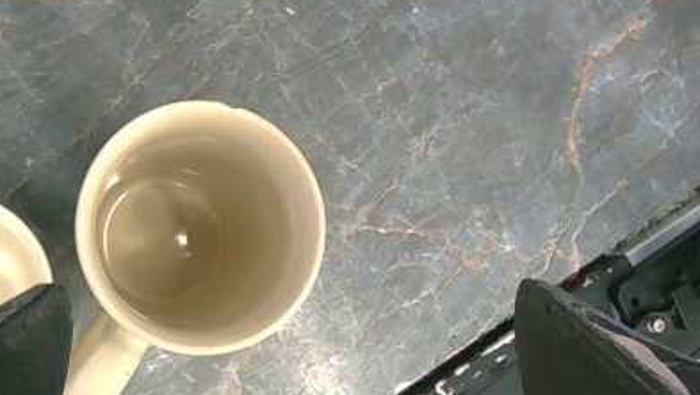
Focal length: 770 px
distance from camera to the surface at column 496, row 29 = 495 mm
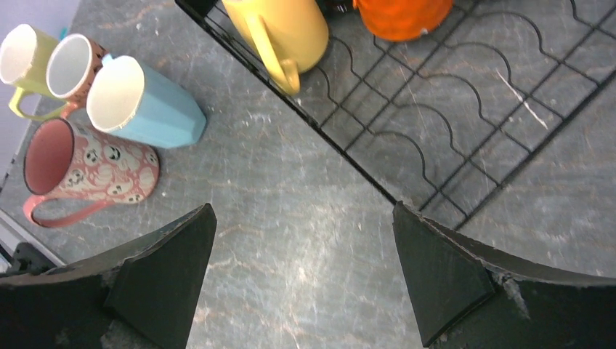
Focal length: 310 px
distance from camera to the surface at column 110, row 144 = 365 mm
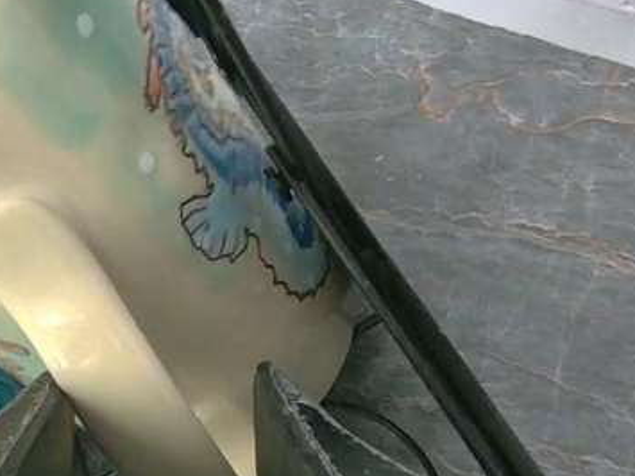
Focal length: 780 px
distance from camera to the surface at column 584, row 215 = 244 mm
